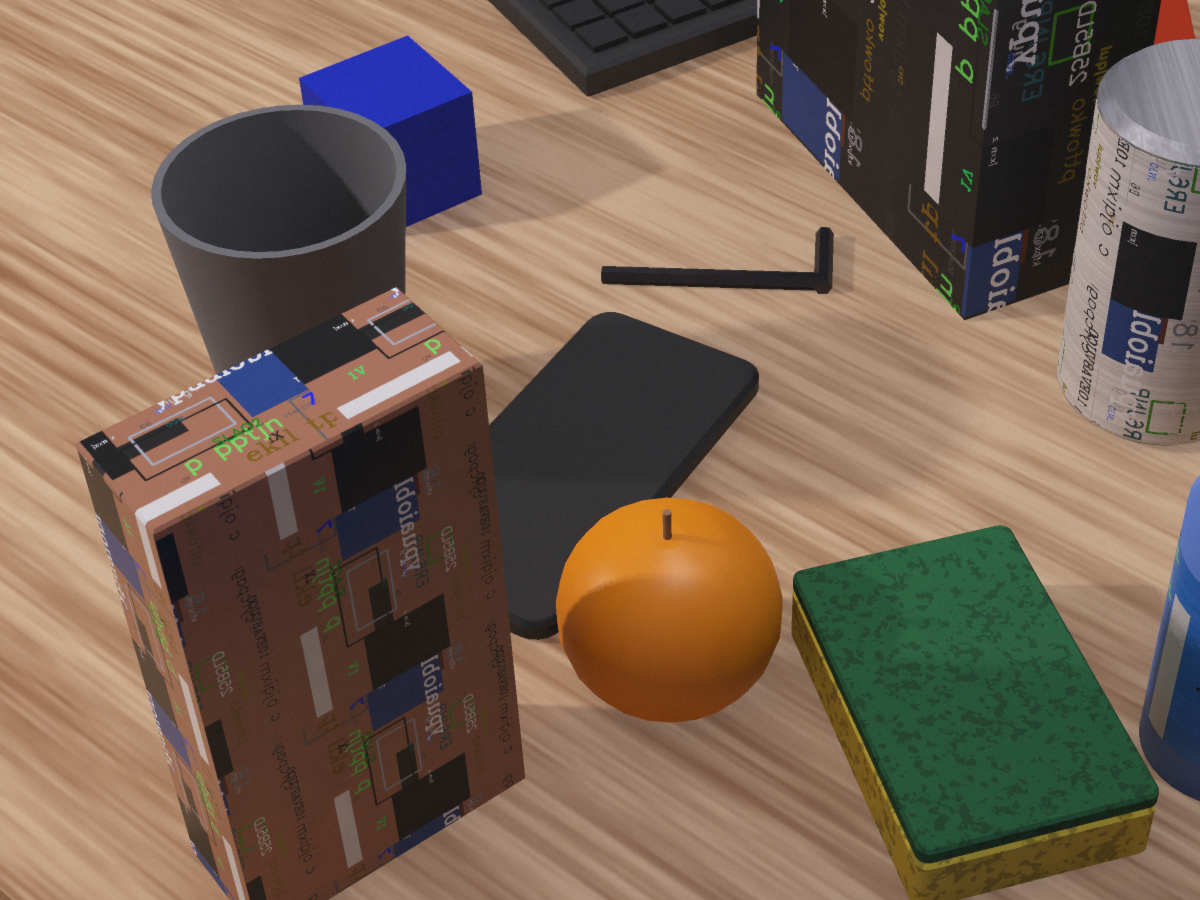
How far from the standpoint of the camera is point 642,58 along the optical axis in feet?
2.88

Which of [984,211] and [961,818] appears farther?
[984,211]

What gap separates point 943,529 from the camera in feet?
2.28

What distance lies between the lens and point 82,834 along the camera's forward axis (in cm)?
62.0

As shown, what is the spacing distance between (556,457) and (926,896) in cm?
20.4

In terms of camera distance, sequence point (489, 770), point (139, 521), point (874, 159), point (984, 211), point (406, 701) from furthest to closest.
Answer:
point (874, 159), point (984, 211), point (489, 770), point (406, 701), point (139, 521)

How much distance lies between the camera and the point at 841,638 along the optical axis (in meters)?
0.62

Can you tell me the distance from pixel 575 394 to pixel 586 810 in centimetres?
17.0

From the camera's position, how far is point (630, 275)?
0.79 metres

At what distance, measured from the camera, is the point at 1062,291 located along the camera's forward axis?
0.78 metres

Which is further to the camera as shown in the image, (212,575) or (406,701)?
(406,701)

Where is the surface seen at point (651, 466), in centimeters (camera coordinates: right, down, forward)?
(1.7, 0.5, 70.8)

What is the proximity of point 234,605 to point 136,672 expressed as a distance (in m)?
0.17

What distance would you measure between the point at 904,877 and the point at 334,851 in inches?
6.19

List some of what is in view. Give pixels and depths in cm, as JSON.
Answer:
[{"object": "cup", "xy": [282, 206], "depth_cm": 70.9}, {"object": "hex key", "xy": [734, 277], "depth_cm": 78.2}]

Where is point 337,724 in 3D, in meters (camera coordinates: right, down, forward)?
(-0.068, 0.072, 0.558)

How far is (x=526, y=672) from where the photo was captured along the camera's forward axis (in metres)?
0.66

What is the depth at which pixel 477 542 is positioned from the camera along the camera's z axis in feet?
1.81
